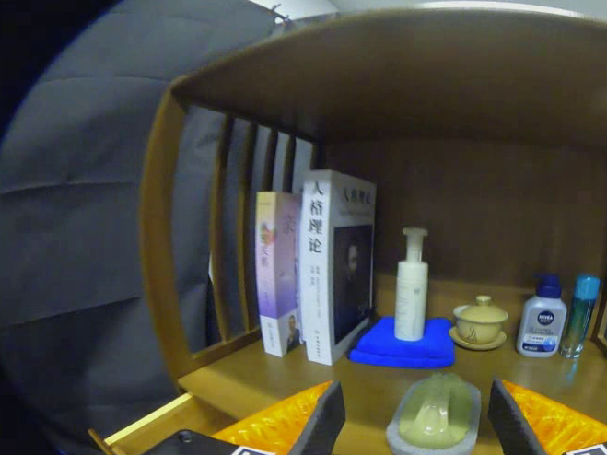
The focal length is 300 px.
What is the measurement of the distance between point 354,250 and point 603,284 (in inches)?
15.90

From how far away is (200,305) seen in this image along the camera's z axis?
82.5 centimetres

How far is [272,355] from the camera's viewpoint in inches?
14.82

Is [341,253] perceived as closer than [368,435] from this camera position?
No

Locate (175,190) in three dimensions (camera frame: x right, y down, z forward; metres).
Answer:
(-0.403, -0.137, 0.858)

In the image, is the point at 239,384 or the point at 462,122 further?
the point at 462,122

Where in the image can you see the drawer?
[143, 430]

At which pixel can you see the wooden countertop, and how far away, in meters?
(368, 389), 0.282 meters

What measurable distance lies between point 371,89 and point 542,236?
0.350 meters

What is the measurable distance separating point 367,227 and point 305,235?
0.128 meters

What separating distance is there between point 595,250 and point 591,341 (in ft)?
0.579

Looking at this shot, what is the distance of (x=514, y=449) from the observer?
6.1cm

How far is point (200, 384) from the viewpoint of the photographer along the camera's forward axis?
304 mm

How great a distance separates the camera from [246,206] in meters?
0.418

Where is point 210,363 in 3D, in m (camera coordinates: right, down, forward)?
(-0.140, 0.190, 0.352)

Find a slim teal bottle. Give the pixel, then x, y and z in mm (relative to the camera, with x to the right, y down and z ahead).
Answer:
[580, 315], at (348, 126, 250)

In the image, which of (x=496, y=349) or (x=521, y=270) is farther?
(x=521, y=270)

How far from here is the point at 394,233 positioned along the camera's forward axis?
484 mm

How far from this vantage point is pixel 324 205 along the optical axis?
1.114ft

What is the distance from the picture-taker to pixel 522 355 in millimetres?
292

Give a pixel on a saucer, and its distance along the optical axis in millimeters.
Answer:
[490, 345], 318 millimeters

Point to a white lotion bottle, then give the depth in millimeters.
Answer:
(542,318), 275 millimeters

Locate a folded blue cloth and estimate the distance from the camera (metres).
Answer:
[405, 345], 0.332 metres
